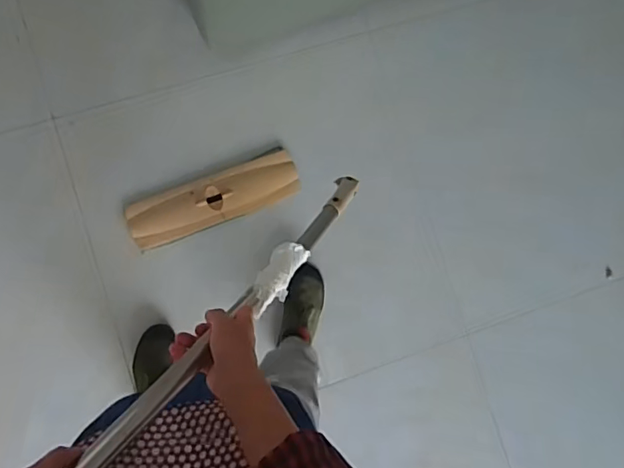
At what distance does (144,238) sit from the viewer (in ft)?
3.790

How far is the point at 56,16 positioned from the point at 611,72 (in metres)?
1.376

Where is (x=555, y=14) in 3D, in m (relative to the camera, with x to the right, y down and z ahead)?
(0.609, -0.552, 1.285)

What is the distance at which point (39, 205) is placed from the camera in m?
1.159

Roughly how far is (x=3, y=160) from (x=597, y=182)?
146.8cm

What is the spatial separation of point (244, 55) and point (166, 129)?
0.864ft

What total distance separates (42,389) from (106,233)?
1.380 feet

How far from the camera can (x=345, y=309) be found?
4.453ft

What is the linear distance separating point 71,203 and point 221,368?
0.811 m

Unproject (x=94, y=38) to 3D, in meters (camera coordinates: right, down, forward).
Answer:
(-0.514, -0.461, 1.150)

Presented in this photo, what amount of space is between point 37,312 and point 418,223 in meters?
0.975

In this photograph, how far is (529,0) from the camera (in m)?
1.290

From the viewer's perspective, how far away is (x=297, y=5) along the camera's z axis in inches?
49.01

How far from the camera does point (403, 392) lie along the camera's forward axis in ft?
4.424

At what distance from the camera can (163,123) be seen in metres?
1.164

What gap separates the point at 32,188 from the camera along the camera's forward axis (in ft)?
3.776

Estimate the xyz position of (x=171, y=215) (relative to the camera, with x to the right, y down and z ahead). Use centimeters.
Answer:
(-32.5, -4.5, 116.4)

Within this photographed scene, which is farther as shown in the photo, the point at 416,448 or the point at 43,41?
the point at 416,448

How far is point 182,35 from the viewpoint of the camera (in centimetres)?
116.2

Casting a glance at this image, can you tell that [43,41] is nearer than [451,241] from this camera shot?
Yes

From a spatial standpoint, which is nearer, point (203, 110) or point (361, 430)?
point (203, 110)
